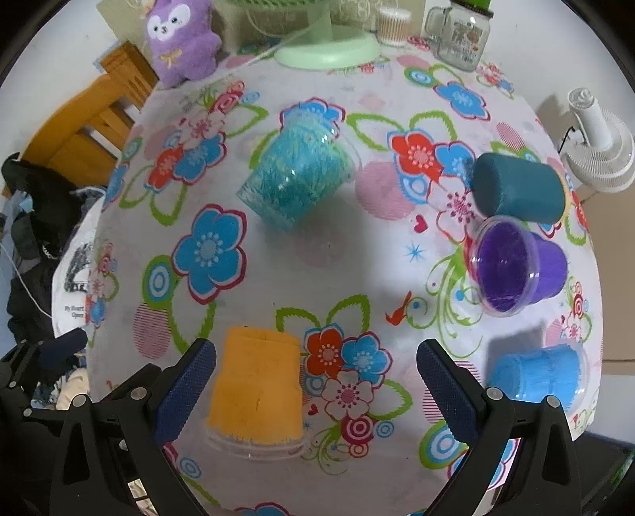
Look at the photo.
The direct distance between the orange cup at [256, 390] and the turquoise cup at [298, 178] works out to 13.9 cm.
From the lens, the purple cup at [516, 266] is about 13.6 cm away.
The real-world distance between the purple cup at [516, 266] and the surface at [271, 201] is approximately 18.6 cm.
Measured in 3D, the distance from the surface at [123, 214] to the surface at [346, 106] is 31.2 cm.
